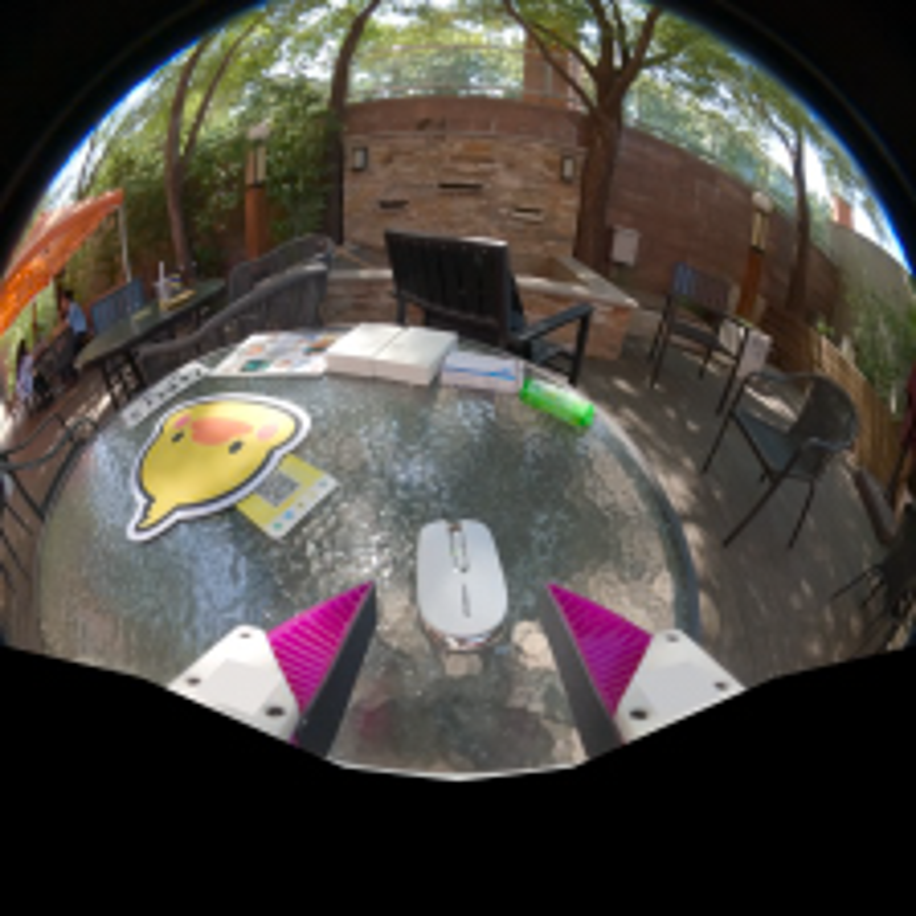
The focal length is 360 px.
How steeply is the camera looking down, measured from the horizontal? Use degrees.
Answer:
41°
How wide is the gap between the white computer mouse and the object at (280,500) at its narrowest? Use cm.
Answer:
9.7 centimetres
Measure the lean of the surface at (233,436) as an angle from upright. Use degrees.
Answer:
90°
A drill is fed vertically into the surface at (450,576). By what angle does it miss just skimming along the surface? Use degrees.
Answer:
84°
